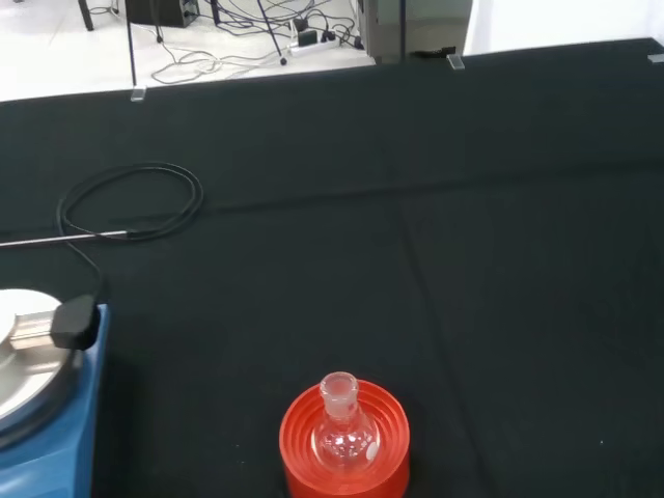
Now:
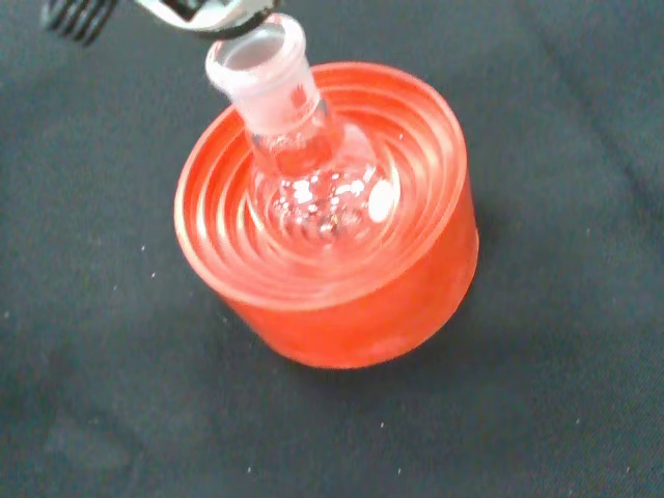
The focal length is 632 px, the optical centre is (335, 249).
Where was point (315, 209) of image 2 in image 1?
[342, 448]
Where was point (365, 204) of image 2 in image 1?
[365, 451]
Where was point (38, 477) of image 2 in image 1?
out of view
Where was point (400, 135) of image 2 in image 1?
[382, 418]
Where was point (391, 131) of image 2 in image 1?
[378, 415]
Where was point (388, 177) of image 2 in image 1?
[375, 440]
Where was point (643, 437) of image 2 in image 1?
out of view
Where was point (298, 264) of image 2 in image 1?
[330, 471]
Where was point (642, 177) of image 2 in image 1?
[484, 458]
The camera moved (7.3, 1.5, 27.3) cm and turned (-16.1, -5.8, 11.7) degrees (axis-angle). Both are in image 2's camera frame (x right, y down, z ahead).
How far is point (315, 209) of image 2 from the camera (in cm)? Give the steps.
Same point in image 1: (342, 448)
Lens distortion: small
With the camera's turn undone = (342, 448) rotated by (16.1, 5.8, -11.7) degrees = (426, 254)
Disparity in x = 426 - 315 = 111 px
Pixels from centre = 426 - 335 = 91 px
Depth = (focal length * move right - pixels from centre * move ahead) / disparity = (632 * 7.3 - 91 * 27.3) / 111 = (4613.6 - 2484.3) / 111 = 2129.3 / 111 = 19.2 cm
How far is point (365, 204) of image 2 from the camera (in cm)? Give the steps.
Same point in image 1: (365, 451)
Lens distortion: small
With the camera's turn undone = (365, 451) rotated by (16.1, 5.8, -11.7) degrees = (448, 253)
Disparity in x = 448 - 365 = 83 px
Pixels from centre = 448 - 335 = 113 px
Depth = (focal length * move right - pixels from centre * move ahead) / disparity = (632 * 7.3 - 113 * 27.3) / 83 = (4613.6 - 3084.9) / 83 = 1528.7 / 83 = 18.4 cm
